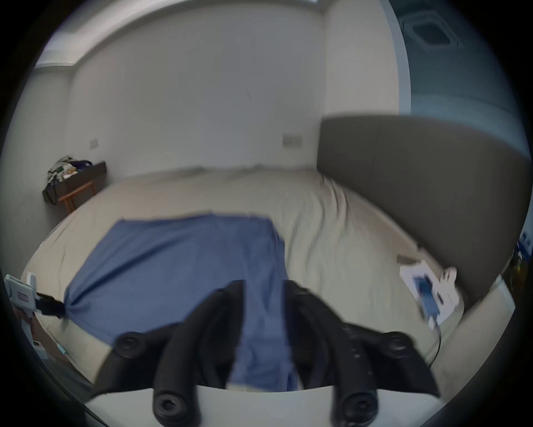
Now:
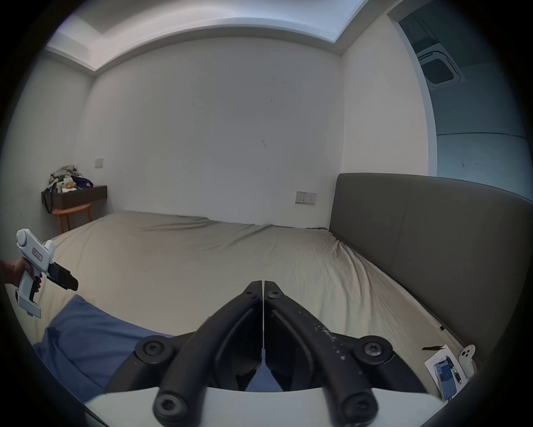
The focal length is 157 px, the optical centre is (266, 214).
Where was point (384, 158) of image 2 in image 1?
[360, 98]
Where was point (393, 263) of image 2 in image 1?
[369, 190]
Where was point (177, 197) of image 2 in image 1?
[172, 153]
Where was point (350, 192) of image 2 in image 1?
[331, 131]
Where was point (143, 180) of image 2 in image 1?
[138, 145]
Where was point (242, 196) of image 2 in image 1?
[232, 143]
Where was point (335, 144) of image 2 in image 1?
[317, 89]
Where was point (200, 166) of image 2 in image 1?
[190, 121]
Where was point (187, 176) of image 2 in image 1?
[179, 133]
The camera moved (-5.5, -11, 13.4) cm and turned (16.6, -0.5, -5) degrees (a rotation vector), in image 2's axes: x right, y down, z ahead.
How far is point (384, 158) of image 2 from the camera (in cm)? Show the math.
Same point in image 1: (360, 98)
Lens distortion: too large to triangulate
Depth by eye ≈ 73.7 cm
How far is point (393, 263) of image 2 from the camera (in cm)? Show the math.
Same point in image 1: (369, 190)
Lens distortion: too large to triangulate
Depth by eye ≈ 56.4 cm
